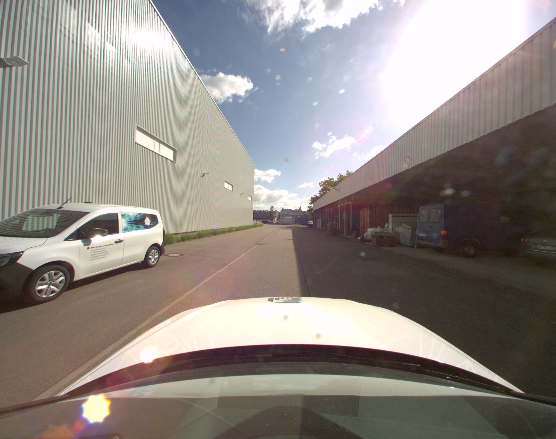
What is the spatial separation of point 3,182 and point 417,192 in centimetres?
2891

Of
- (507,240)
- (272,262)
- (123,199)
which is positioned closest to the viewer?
(272,262)

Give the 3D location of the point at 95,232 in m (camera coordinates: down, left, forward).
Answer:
(0.36, 4.64, 5.18)

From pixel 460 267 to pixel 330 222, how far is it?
77.8ft

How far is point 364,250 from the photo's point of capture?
10.8m

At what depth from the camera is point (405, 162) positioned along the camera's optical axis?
969 cm

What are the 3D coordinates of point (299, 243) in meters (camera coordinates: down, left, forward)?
(1.69, -1.20, 14.19)

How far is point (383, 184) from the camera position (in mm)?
20170

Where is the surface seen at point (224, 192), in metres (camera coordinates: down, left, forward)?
(-3.39, 7.71, 28.16)

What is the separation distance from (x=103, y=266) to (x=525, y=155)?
1809cm

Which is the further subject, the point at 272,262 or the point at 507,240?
the point at 507,240

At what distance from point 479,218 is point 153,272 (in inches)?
480

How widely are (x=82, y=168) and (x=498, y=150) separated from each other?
64.0ft

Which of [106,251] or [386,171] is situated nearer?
[106,251]

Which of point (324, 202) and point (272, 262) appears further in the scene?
point (324, 202)

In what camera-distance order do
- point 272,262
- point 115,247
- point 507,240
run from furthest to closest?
point 507,240, point 272,262, point 115,247

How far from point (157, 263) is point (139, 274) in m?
0.96

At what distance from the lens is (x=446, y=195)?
22.5 m

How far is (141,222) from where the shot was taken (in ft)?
19.7

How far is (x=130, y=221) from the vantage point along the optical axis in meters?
5.53

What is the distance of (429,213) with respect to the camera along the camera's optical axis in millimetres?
9660

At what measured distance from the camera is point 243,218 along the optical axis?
3971 cm

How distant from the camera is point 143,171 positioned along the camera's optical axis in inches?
493
